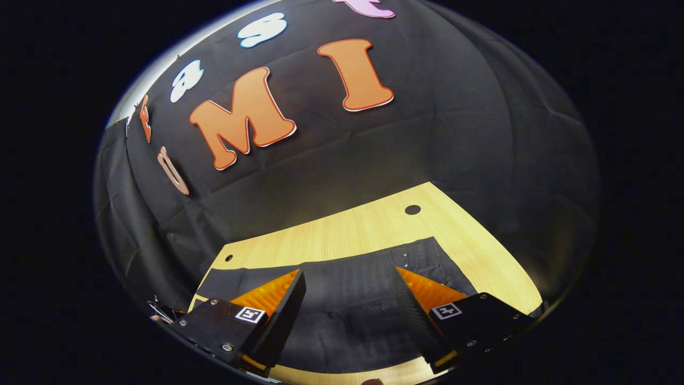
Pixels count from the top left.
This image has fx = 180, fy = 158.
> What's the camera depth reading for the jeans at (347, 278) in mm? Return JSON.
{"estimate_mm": 361}
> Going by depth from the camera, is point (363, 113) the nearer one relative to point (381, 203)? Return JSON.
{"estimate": true}
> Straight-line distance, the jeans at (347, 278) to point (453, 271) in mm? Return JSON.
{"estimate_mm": 242}
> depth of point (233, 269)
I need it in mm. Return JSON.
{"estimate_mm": 538}
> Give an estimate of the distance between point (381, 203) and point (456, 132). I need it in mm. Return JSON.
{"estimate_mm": 424}
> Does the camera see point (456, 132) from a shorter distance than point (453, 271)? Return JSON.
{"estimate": false}
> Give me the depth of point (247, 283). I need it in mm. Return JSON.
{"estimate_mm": 435}
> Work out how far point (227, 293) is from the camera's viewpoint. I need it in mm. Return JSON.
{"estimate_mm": 401}
